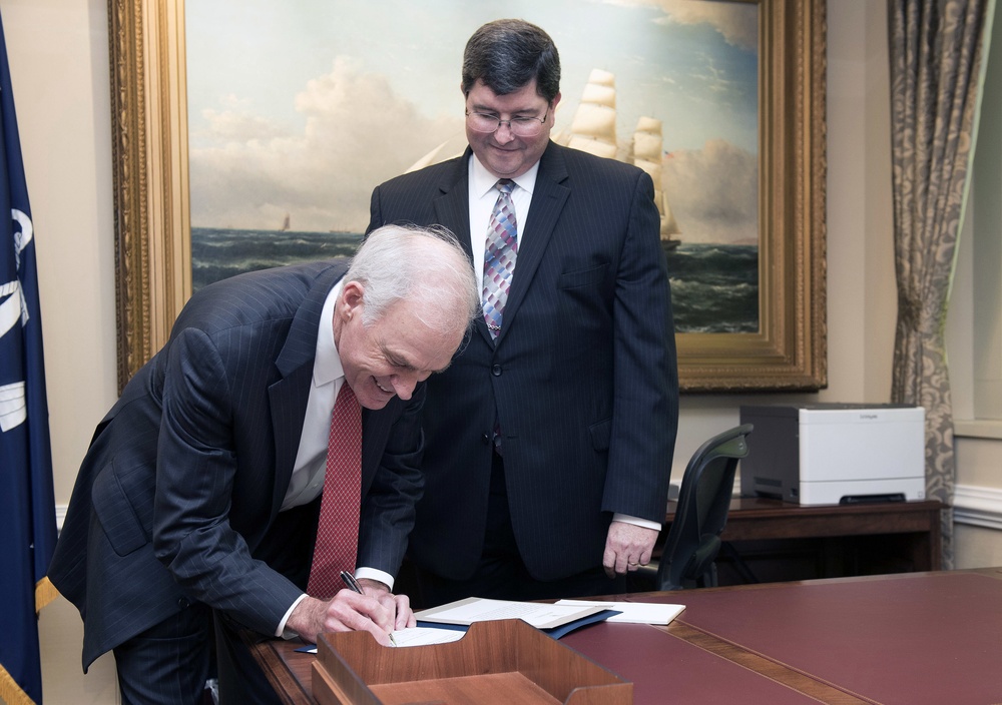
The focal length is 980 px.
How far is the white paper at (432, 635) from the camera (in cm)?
147.4
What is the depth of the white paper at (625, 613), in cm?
165.4
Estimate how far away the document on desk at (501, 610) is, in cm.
162.2
